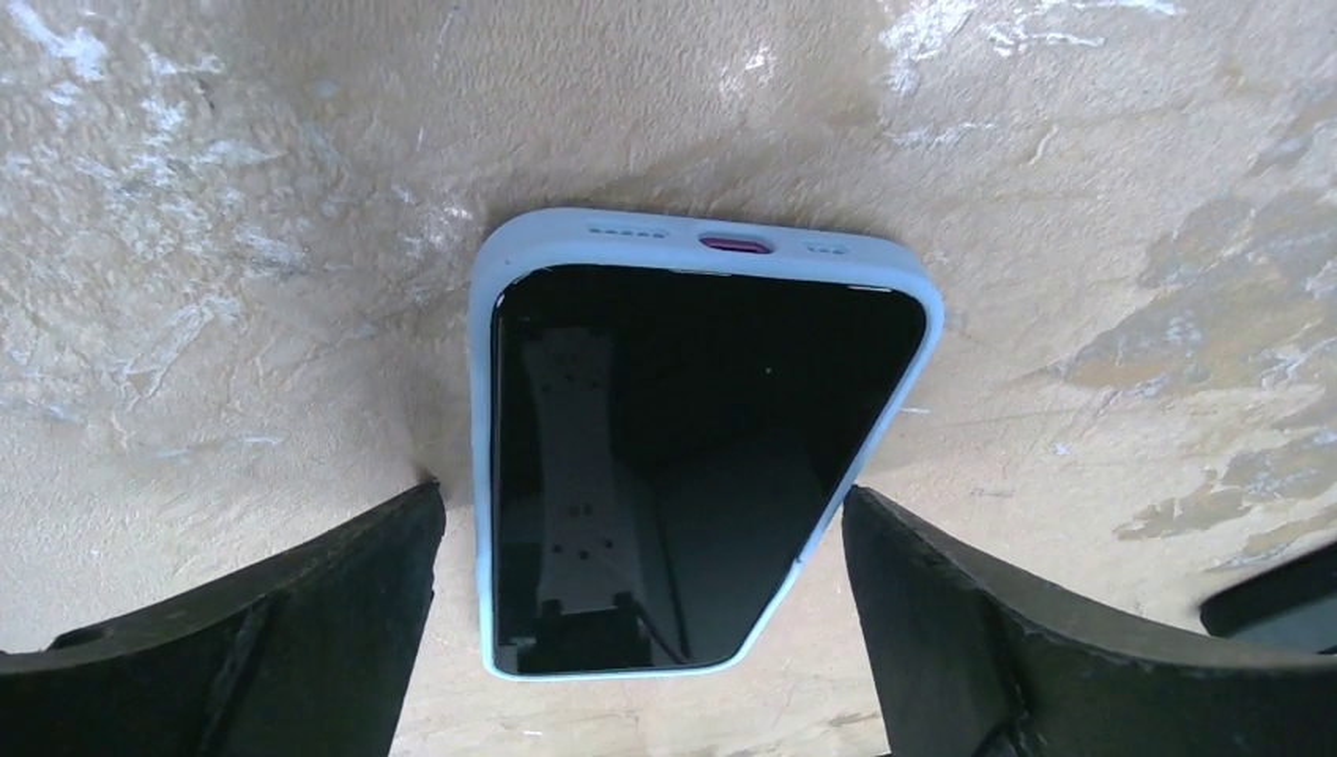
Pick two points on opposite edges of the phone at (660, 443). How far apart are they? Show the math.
True size ≈ 7.4 cm
Edge pixels: (473, 443), (875, 443)
Size in the image = 875 - 473 = 402 px
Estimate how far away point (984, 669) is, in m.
0.080
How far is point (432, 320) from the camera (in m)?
0.113
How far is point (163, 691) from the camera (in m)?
0.066
